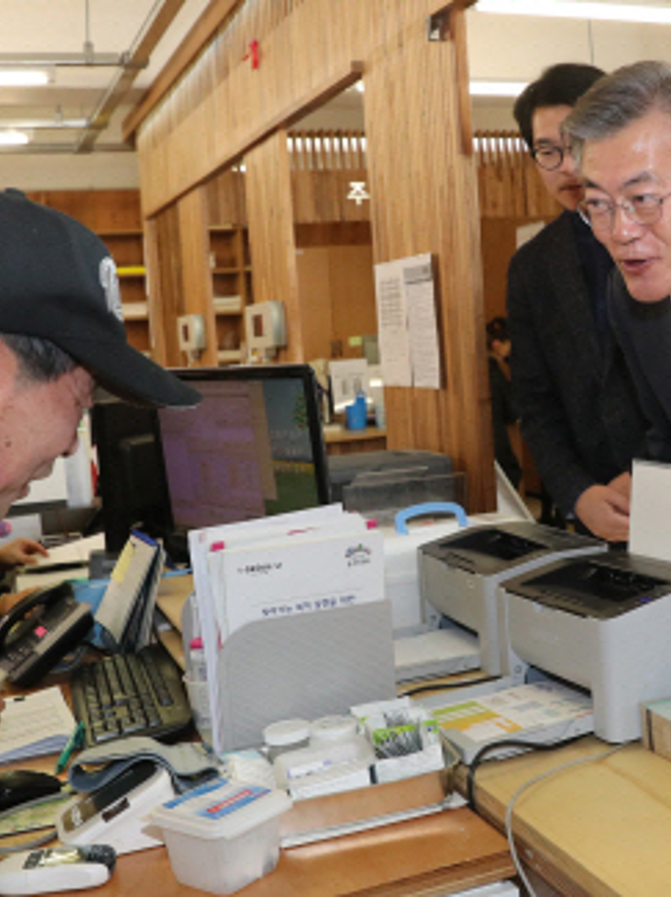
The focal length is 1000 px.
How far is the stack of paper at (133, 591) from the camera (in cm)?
208.8
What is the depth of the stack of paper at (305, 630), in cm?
144.9
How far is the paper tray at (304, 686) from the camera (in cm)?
145.7
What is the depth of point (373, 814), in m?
1.26
